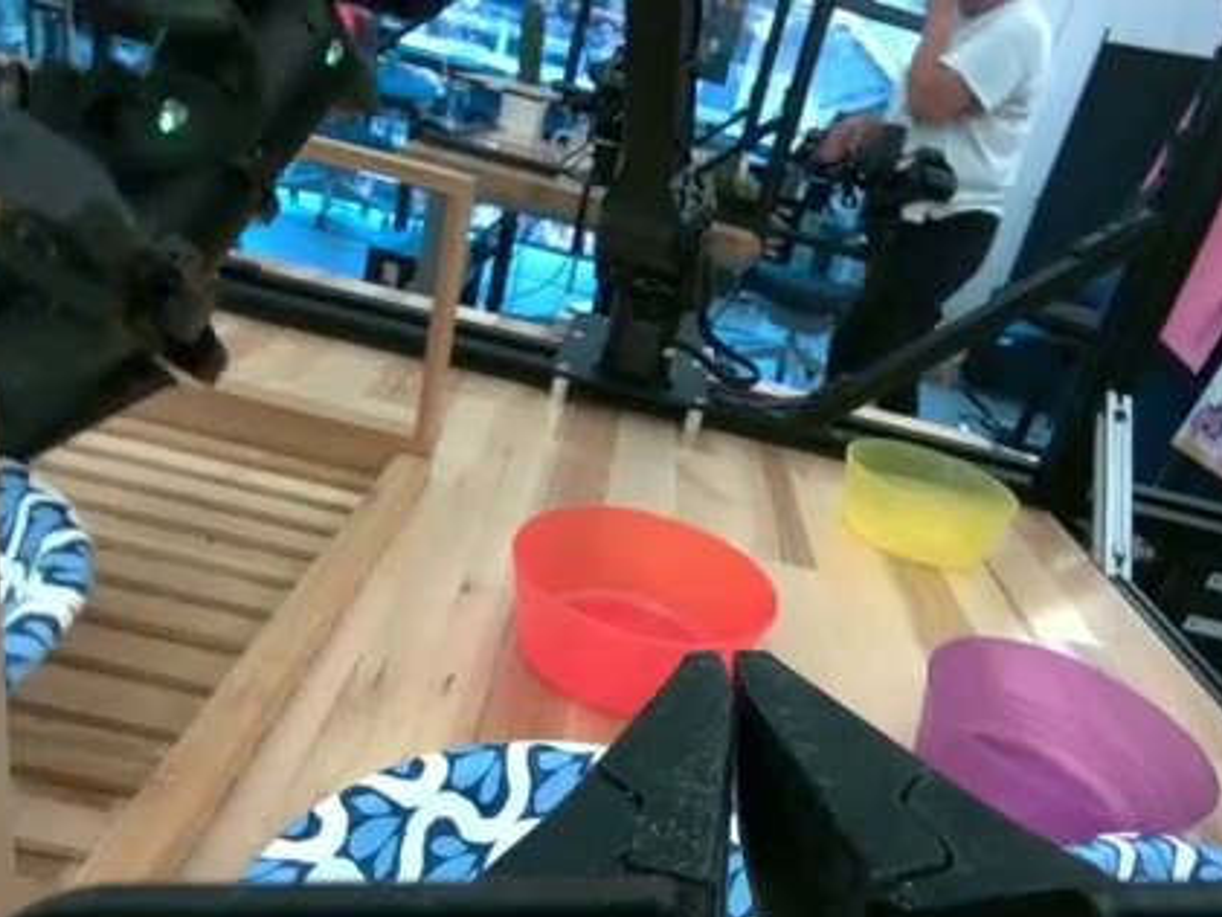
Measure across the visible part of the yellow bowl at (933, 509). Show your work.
True size: about 11.1 cm
Edges: (844, 482), (1002, 530)
Apparent size = sqrt((1002 - 844)^2 + (530 - 482)^2) = 165 px
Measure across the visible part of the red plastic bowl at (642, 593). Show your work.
True size: about 12.0 cm
Edges: (518, 610), (776, 610)
Apparent size = 776 - 518 = 258 px
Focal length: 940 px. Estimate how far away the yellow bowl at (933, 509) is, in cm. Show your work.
Depth = focal length * true size / apparent size = 940 * 11.1 / 165 = 63.2 cm
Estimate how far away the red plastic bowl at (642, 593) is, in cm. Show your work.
Depth = focal length * true size / apparent size = 940 * 12.0 / 258 = 43.7 cm
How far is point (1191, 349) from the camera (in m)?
3.73
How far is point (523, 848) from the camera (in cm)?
6.3
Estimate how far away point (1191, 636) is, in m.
0.84
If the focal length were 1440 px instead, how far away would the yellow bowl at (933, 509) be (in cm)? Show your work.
Depth = focal length * true size / apparent size = 1440 * 11.1 / 165 = 96.9 cm
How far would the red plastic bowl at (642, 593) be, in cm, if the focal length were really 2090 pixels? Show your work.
Depth = focal length * true size / apparent size = 2090 * 12.0 / 258 = 97.2 cm
